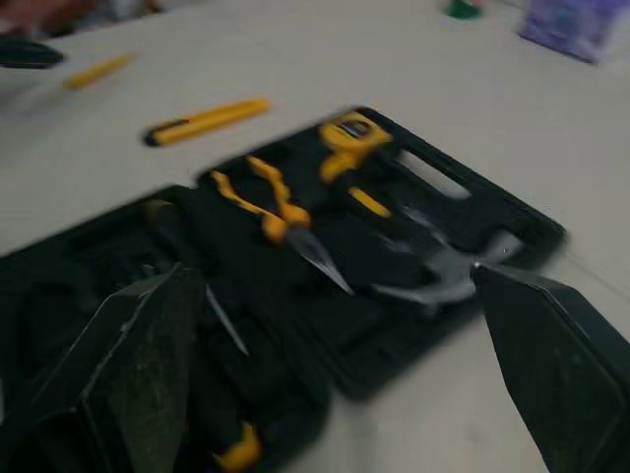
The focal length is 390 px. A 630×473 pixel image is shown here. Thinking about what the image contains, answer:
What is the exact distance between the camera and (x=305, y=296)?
24.3cm

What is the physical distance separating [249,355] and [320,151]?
0.190 m

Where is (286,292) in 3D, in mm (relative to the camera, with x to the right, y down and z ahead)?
(-19, 33, 245)

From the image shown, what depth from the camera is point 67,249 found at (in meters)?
0.289

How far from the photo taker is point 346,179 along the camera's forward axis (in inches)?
12.07

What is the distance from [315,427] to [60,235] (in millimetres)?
243

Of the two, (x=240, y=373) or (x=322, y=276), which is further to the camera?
(x=322, y=276)

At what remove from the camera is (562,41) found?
47.3 centimetres

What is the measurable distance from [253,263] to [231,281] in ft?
0.060

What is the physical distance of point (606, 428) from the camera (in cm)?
5.8

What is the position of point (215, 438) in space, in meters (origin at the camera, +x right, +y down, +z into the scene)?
(-0.050, 0.097, 0.188)

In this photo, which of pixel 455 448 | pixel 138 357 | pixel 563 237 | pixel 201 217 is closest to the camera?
pixel 138 357

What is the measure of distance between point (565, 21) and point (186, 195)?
0.487 meters

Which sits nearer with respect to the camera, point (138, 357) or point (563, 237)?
point (138, 357)

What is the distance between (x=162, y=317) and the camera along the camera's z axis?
73 mm

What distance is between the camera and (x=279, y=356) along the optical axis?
21.9 centimetres

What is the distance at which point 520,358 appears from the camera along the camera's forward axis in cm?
7.9

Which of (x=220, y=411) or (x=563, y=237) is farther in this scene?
(x=563, y=237)

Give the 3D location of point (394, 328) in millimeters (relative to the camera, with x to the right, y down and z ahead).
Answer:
(45, 53, 228)

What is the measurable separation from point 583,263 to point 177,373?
27.4 centimetres

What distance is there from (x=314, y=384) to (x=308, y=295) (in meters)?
0.058

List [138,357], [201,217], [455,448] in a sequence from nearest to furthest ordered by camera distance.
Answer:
[138,357]
[455,448]
[201,217]

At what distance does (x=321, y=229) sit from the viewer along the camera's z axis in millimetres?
279
